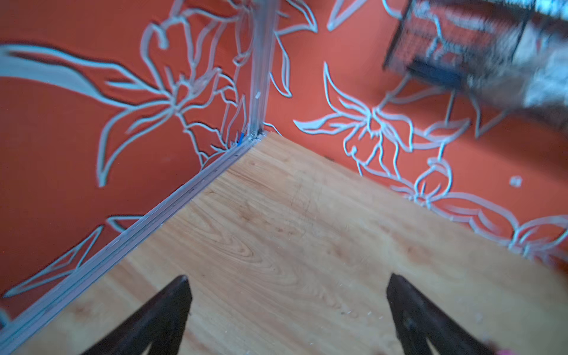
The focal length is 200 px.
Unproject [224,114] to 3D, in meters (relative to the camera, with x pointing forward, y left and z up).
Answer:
(0.474, 0.147, 0.129)

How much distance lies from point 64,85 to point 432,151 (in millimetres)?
632

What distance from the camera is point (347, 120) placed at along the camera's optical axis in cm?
51.0

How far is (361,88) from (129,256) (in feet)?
1.756

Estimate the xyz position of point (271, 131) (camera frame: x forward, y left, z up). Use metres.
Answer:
(0.625, 0.048, 0.119)

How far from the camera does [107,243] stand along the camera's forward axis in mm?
333

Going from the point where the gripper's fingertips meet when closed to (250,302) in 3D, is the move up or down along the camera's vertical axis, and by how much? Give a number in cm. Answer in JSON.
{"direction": "down", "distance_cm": 12.8}

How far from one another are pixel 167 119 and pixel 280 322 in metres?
0.350

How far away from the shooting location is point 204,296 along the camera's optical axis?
0.284 m

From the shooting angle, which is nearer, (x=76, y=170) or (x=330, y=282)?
(x=76, y=170)

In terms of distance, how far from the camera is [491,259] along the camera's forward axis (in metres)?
0.430

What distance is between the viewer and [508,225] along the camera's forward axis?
469 millimetres

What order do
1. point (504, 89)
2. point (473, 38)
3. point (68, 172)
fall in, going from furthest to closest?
point (473, 38)
point (504, 89)
point (68, 172)

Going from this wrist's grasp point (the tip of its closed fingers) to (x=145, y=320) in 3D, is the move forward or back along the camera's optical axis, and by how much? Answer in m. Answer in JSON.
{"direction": "back", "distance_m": 0.025}

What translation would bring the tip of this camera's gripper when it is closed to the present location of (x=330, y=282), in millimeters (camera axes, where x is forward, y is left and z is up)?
(237, -74, -123)

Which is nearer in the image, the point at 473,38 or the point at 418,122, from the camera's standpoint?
the point at 473,38

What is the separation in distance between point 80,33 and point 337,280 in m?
0.449

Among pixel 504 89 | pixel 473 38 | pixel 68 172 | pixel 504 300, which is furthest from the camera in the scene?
pixel 504 300

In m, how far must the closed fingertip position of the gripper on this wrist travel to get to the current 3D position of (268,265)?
0.257

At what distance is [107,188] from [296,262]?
0.315 metres

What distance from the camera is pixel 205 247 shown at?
1.089ft

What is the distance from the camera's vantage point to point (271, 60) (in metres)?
0.515

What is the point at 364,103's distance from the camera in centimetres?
47.4

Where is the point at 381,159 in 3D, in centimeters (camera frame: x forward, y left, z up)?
(52.3, -24.9, 3.2)

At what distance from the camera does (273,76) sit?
0.535 metres

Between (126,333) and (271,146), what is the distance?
20.03 inches
